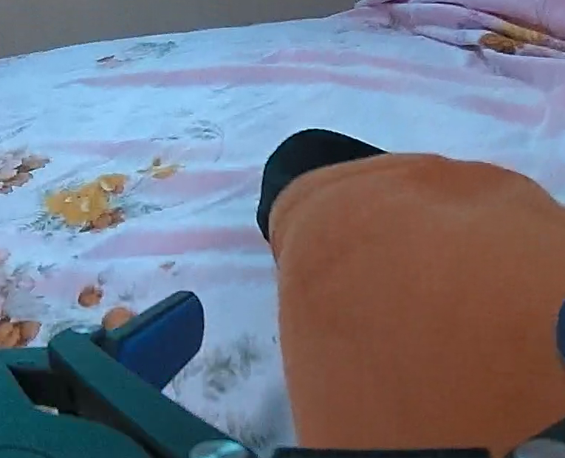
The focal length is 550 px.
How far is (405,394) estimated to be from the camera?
0.520ft

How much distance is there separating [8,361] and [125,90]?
558 millimetres

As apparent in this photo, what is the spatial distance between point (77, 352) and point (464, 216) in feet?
0.506

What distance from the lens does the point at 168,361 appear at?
0.414 feet

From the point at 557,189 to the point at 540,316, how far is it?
21.3cm

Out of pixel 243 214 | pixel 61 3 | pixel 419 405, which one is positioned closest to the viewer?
pixel 419 405

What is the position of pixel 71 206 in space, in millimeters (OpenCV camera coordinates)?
(-152, -13, 374)

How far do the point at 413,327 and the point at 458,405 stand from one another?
0.031 m

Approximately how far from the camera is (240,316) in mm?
267

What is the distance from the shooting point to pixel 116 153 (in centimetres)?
44.8

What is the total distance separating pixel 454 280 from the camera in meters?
0.174

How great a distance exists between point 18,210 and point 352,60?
408 millimetres

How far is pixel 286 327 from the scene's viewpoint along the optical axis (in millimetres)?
199

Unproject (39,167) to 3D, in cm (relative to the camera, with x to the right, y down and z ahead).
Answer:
(-20.9, -4.7, 43.5)

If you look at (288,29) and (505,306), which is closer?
(505,306)

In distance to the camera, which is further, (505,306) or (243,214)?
(243,214)

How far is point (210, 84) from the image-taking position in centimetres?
58.9

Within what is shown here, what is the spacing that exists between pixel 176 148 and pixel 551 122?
319mm

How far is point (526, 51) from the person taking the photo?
0.525m

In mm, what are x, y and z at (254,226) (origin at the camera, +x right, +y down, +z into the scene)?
(-17, -1, 334)

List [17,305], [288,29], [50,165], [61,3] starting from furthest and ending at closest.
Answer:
[61,3] > [288,29] > [50,165] > [17,305]

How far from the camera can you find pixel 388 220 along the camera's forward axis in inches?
7.93
